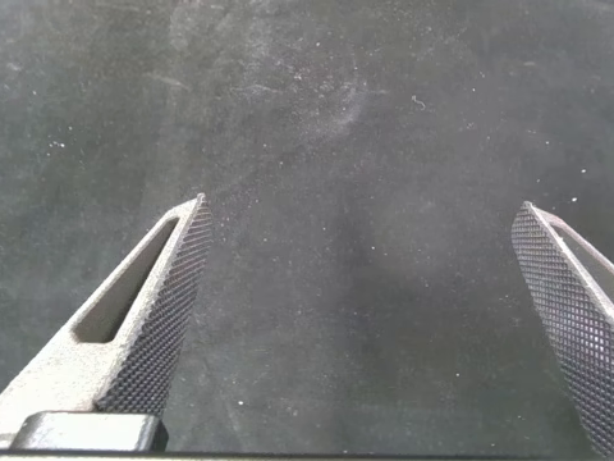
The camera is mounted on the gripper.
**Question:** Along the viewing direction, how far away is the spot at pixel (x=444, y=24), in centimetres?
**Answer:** 26.9 cm

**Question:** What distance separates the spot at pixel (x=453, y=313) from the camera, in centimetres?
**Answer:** 19.7 cm

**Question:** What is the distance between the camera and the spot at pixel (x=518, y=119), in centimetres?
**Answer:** 23.8 cm

